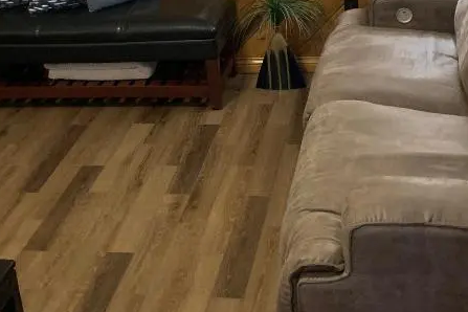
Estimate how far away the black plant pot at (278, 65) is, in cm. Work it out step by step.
Edge pixels: (281, 33), (281, 91)
Physical size: about 28.0 cm
Size in the image = 91 - 33 = 58 px
Focal length: about 890 px
Distance = focal length * physical size / size in the image = 890 * 28.0 / 58 = 429.7 cm
